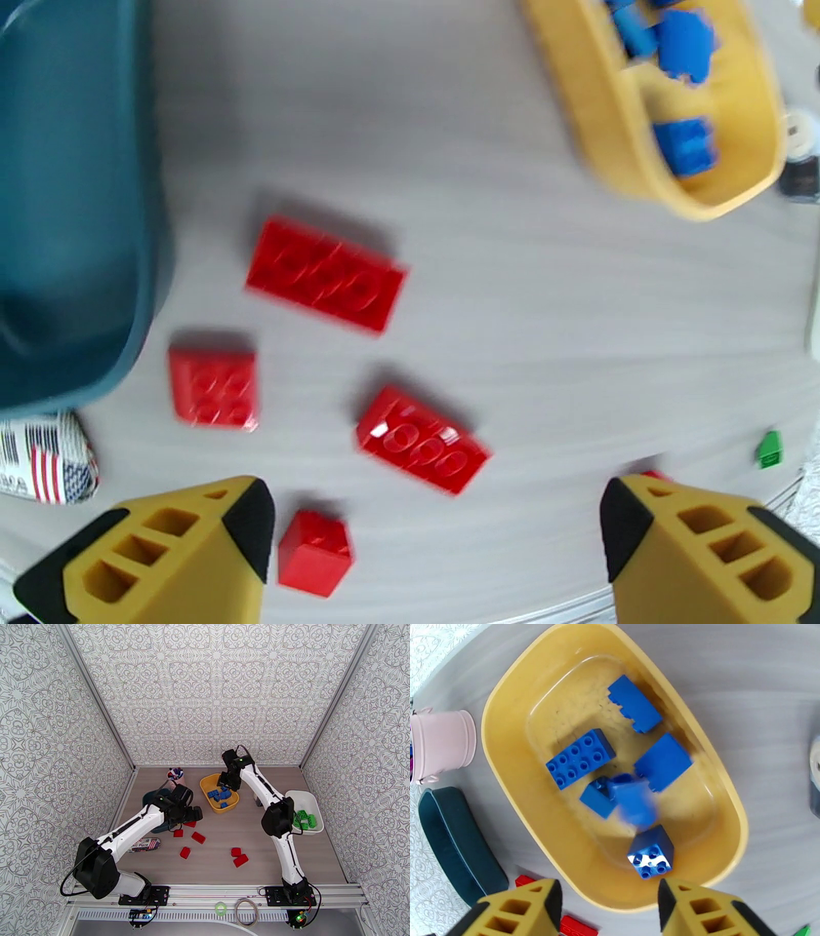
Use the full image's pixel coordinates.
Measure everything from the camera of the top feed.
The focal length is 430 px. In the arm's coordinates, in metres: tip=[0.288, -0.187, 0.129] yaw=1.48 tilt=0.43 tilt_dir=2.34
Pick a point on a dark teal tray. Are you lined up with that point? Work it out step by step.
Dark teal tray: pixel (71, 205)
Spot straight below the gripper: (352, 364)
Gap right in the picture ≈ -0.147 m
Gap up in the picture ≈ 0.085 m
Picture right, in the arm's axes = (cos(yaw), sin(yaw)) = (cos(1.48), sin(1.48)) = (0.091, 0.996)
Picture up, in the arm's axes = (-sin(yaw), cos(yaw)) = (-0.996, 0.091)
Move = gap right × picture right + gap up × picture up = -0.147 × (0.091, 0.996) + 0.085 × (-0.996, 0.091) = (-0.098, -0.139) m
Goal = tip + move = (0.288, -0.187) + (-0.098, -0.139) = (0.190, -0.326) m
Length of the move = √((-0.098)² + (-0.139)²) = 0.170 m
Lined up (within 0.02 m)? 0.170 ≥ 0.02, so no
